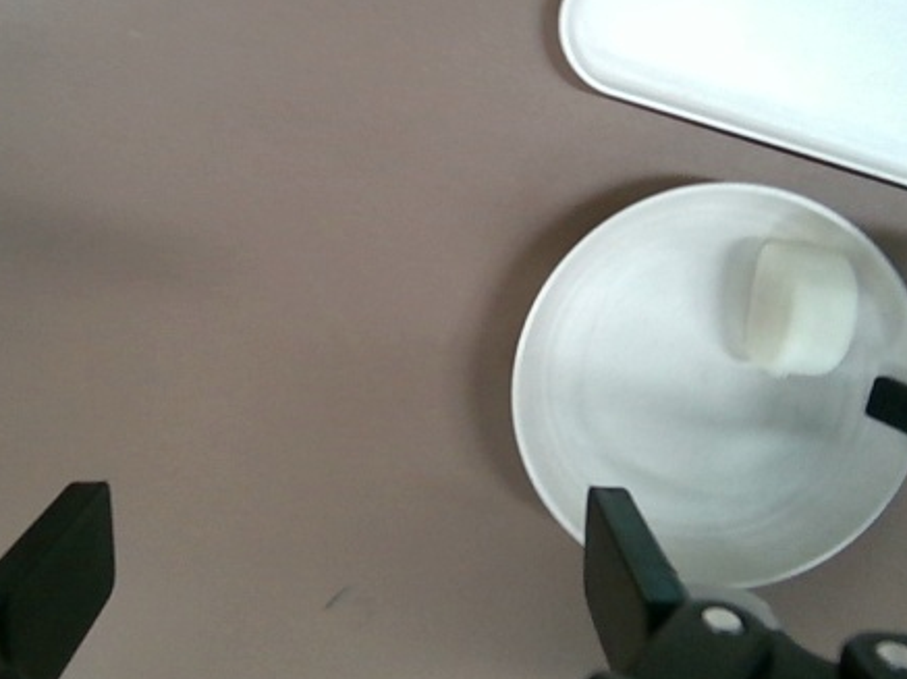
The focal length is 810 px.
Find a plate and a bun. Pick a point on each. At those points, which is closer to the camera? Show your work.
Plate: pixel (663, 389), depth ≈ 42.4 cm
Bun: pixel (800, 304), depth ≈ 37.9 cm
Depths: 37.9 < 42.4
Closer to the camera: bun
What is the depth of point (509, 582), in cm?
44.6
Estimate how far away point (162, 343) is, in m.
0.406
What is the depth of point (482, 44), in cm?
38.3
